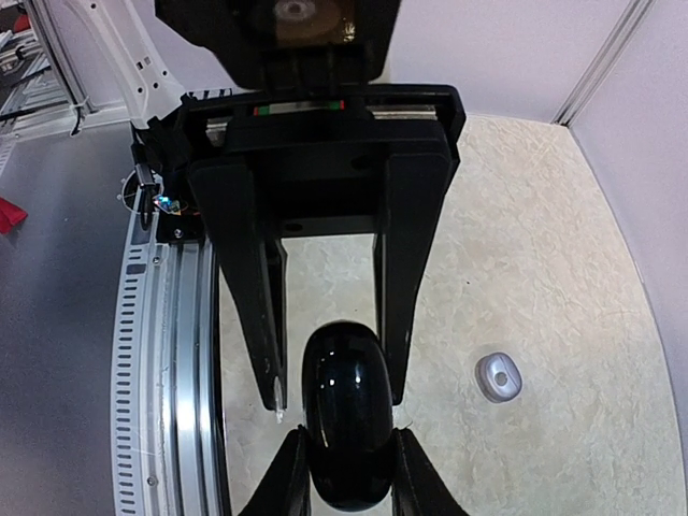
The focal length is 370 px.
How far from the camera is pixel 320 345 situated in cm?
8.7

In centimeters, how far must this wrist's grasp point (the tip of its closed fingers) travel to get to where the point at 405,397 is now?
33.6

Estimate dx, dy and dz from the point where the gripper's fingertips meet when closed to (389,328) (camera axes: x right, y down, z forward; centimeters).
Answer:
(1.2, -3.1, 1.5)

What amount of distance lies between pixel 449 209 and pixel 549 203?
0.205 metres

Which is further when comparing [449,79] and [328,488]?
[449,79]

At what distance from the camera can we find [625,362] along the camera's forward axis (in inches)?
17.64

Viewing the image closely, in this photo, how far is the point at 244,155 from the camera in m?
0.106

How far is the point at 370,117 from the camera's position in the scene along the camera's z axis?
11.0cm

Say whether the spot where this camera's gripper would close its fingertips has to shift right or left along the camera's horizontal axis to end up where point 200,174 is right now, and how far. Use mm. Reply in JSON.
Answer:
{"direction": "left", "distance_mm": 44}

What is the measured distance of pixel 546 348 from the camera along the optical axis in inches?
17.60

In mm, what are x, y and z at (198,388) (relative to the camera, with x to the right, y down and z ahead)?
(-168, 151, 378)

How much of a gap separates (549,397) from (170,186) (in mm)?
565

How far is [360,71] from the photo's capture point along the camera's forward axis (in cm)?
6.9

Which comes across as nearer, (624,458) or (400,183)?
(400,183)

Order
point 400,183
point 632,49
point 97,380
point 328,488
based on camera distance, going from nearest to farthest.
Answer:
point 328,488, point 400,183, point 97,380, point 632,49

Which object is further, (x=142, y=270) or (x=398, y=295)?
(x=142, y=270)

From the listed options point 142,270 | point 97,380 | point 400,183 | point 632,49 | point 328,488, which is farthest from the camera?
point 632,49

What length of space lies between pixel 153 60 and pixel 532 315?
1.883 feet

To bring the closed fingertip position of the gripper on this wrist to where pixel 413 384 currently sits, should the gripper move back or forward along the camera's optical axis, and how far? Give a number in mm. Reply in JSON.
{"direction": "forward", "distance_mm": 317}

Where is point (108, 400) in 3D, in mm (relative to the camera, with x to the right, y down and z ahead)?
(-283, 171, 350)

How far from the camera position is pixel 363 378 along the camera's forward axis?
0.082 m

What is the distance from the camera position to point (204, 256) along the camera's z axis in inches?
17.78

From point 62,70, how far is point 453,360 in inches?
30.19

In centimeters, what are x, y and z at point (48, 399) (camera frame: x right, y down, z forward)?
(-37.7, 18.2, 33.5)

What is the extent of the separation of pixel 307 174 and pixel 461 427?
389 millimetres

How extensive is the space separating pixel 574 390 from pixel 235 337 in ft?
1.511

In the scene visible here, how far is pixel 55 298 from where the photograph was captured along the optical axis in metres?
0.394
